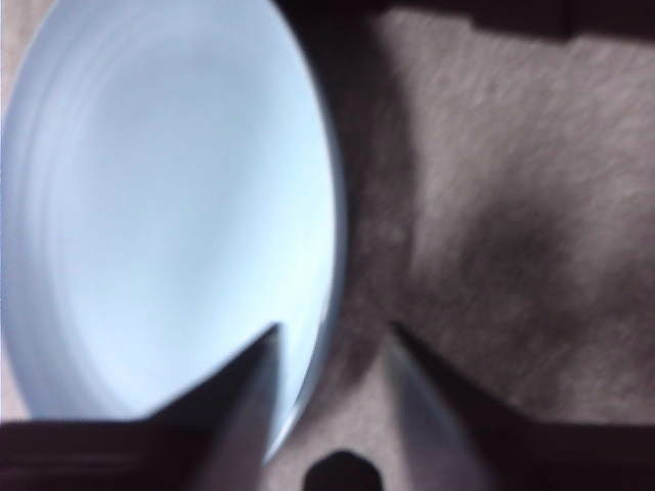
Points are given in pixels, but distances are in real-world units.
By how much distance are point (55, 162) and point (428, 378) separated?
0.694 feet

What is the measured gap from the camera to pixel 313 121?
0.139m

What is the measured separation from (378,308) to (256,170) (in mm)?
63

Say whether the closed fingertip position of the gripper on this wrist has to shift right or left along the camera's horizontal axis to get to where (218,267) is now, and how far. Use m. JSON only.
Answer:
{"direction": "left", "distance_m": 0.042}

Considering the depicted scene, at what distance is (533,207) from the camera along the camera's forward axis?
0.389ft

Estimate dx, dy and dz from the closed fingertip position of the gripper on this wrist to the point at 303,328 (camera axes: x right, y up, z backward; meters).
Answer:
(-0.010, -0.001, -0.013)

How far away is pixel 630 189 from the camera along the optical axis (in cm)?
10.7

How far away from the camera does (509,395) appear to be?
0.122m

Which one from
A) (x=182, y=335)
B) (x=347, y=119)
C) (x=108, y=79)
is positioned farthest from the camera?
(x=108, y=79)

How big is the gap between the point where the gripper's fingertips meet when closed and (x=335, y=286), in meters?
0.016

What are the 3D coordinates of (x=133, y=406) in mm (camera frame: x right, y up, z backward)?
(-81, -66, -187)

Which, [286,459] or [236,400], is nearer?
[236,400]

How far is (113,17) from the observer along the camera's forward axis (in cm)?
19.4

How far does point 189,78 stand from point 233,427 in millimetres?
140

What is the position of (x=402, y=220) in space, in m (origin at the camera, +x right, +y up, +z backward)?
(0.020, 0.007, -0.139)

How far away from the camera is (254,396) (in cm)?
9.8

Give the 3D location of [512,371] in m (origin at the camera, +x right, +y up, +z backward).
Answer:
(0.046, -0.034, -0.122)

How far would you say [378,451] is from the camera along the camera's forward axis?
0.144 metres

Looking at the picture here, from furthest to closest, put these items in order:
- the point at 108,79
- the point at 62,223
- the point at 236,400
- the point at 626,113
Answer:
the point at 62,223
the point at 108,79
the point at 626,113
the point at 236,400

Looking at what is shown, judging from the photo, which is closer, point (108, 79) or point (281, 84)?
point (281, 84)

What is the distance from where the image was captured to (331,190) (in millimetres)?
134

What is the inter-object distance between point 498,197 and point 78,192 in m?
0.194

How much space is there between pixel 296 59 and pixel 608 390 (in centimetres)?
12.5

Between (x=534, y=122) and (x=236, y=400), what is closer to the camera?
(x=236, y=400)

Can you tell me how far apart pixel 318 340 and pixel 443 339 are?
0.038 m

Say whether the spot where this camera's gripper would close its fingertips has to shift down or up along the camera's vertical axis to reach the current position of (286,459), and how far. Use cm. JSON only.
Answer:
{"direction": "down", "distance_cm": 5.1}

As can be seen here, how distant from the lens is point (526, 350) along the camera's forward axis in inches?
4.71
